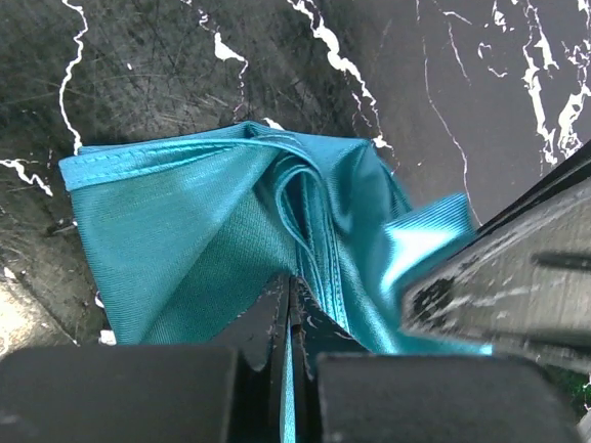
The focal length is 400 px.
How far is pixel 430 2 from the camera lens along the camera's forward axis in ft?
0.555

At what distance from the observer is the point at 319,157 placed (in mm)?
133

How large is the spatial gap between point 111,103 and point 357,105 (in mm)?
90

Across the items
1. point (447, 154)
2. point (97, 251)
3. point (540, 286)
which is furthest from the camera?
point (447, 154)

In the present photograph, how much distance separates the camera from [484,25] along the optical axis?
0.184m

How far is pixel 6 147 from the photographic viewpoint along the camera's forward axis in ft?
0.367

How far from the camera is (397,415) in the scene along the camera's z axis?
0.097 ft

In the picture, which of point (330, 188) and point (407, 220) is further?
point (330, 188)

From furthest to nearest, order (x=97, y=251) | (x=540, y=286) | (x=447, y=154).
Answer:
(x=447, y=154)
(x=97, y=251)
(x=540, y=286)

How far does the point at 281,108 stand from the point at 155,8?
0.051 meters

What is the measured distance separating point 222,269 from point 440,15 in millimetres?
142

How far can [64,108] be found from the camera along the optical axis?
4.60 inches

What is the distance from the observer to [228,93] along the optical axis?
0.450 ft

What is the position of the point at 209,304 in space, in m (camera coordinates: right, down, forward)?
(-0.027, 0.026, 0.125)

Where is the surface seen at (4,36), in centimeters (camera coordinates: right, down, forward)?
(-7.9, -5.0, 10.9)

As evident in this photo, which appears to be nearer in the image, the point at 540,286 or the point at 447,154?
the point at 540,286

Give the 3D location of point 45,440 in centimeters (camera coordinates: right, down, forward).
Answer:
(-1.8, 1.6, 2.8)

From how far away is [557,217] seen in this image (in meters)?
0.090

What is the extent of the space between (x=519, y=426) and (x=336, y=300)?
0.355 feet

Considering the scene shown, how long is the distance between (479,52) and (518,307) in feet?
0.444

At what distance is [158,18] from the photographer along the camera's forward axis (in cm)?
12.5

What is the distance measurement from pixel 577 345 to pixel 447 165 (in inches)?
4.17

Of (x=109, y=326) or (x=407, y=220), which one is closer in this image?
(x=407, y=220)
